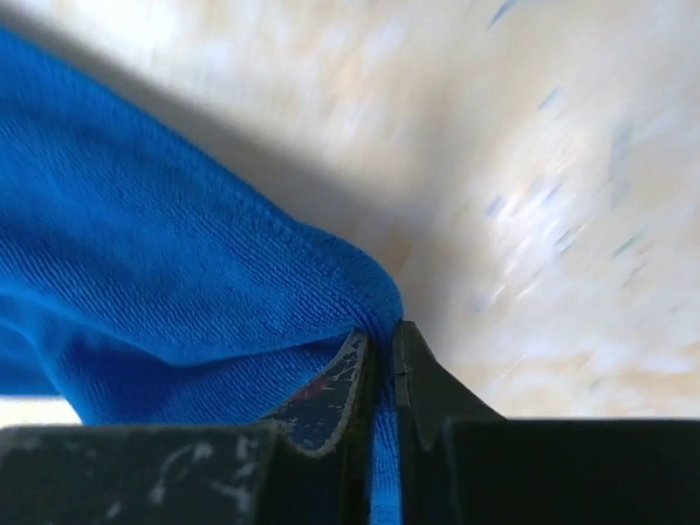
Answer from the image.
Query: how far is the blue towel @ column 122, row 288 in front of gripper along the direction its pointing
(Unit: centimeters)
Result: 1.5 cm
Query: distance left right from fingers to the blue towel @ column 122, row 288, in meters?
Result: 0.084 m to the left
